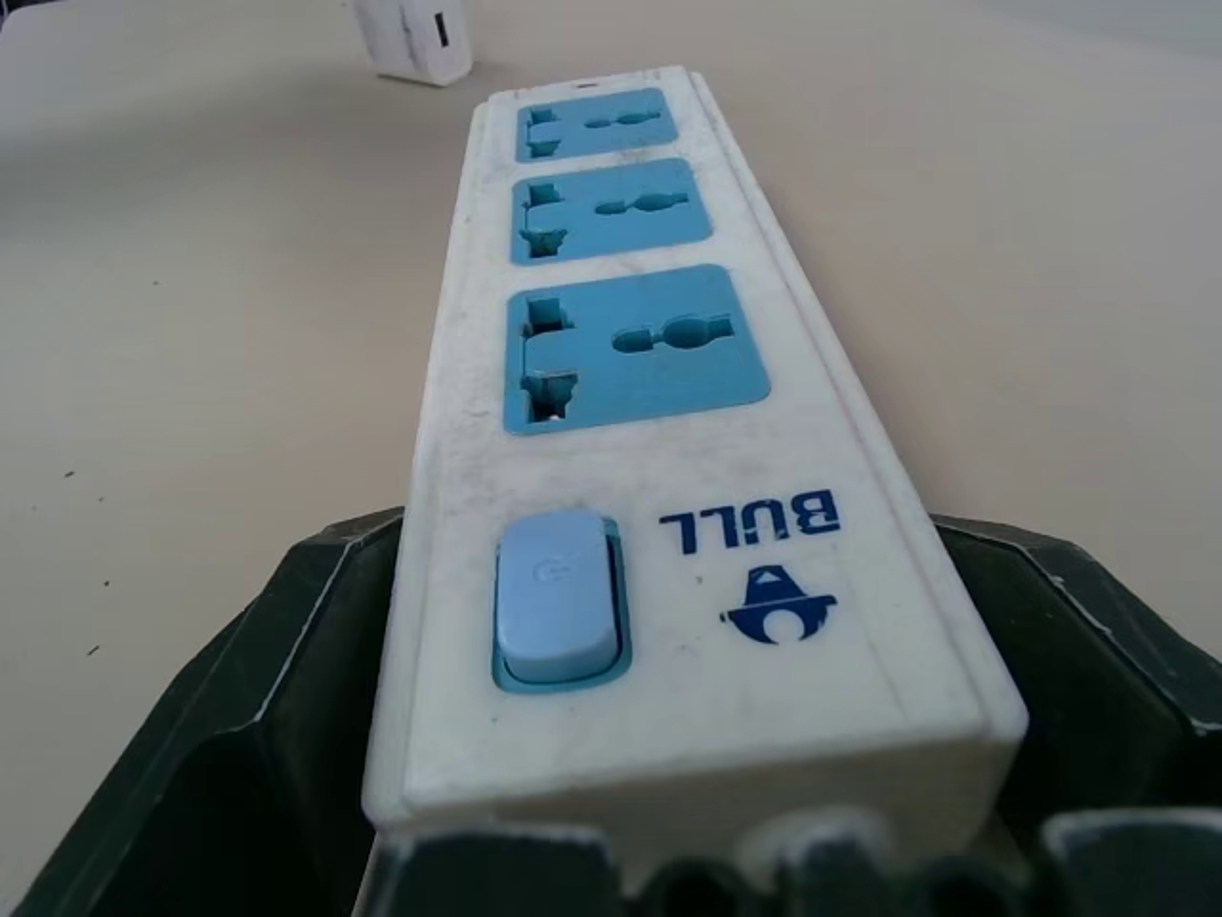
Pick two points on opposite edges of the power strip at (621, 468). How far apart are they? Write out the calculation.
Actual span ≈ 5.5 cm
Endpoints: (418, 437), (927, 517)
Span in pixels = √((927 − 418)² + (517 − 437)²) = 515 px
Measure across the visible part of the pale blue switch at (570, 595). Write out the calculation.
Actual span ≈ 1.0 cm
Endpoints: (497, 603), (611, 591)
Span in pixels = √((611 − 497)² + (603 − 591)²) = 115 px
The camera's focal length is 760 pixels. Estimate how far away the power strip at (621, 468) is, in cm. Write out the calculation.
Distance = focal length × actual span / span in pixels = 760 × 5.5 / 515 = 8.1 cm
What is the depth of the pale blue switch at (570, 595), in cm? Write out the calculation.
Distance = focal length × actual span / span in pixels = 760 × 1.0 / 115 = 6.6 cm
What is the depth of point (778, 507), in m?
0.074
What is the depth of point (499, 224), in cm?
12.4
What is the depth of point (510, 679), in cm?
6.5
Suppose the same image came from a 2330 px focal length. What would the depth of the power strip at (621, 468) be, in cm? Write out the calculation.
Distance = focal length × actual span / span in pixels = 2330 × 5.5 / 515 = 24.9 cm
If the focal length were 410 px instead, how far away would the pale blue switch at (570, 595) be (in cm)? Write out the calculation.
Distance = focal length × actual span / span in pixels = 410 × 1.0 / 115 = 3.6 cm
